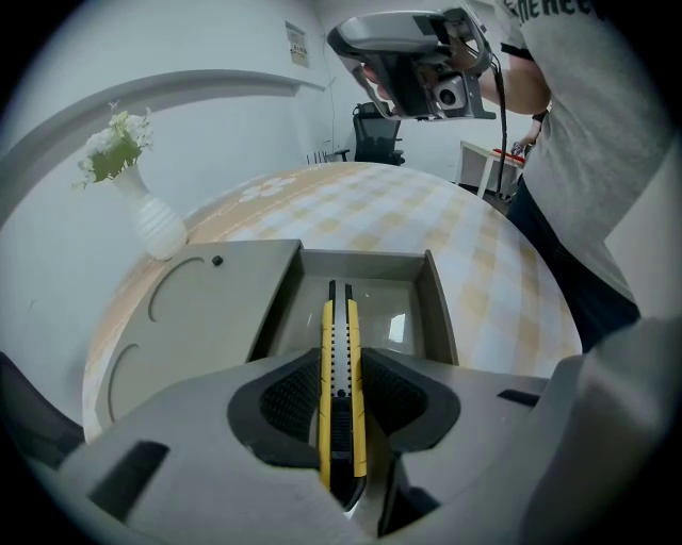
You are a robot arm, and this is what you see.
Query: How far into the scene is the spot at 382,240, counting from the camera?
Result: About 20.1 cm.
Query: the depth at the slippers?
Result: No slippers in view.
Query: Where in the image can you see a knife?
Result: 342,373
